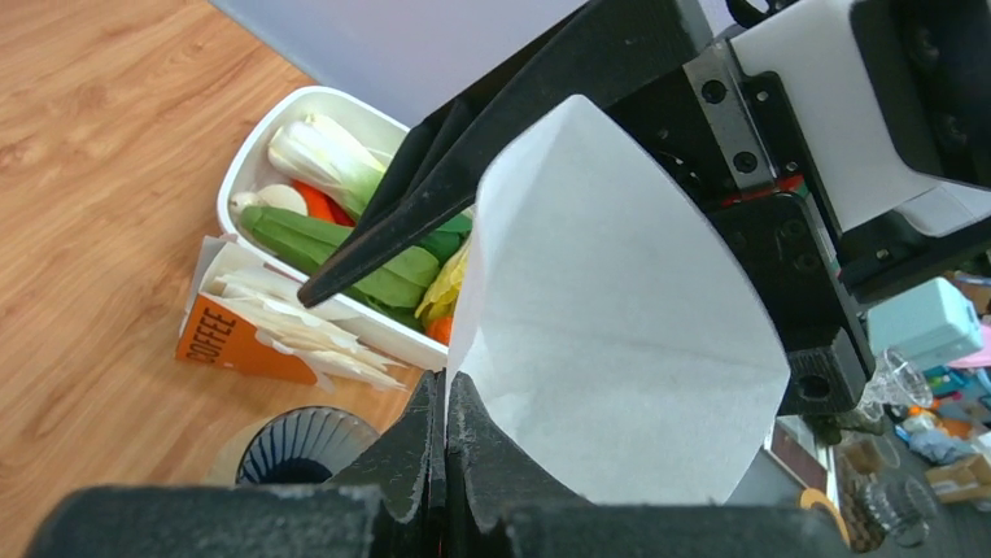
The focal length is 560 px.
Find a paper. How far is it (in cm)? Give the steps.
Pixel: (614, 347)
Edges: (479, 189), (743, 473)
Apparent size = √((743 − 479)² + (473 − 189)²) = 388 px
Physical size ≈ 9.3 cm
Distance = focal length × physical size / apparent size = 560 × 9.3 / 388 = 13.4 cm
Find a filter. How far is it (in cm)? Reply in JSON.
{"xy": [305, 447], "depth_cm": 35.6}
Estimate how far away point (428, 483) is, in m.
0.078
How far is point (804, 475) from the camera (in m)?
0.874
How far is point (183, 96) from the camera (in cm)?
64.6
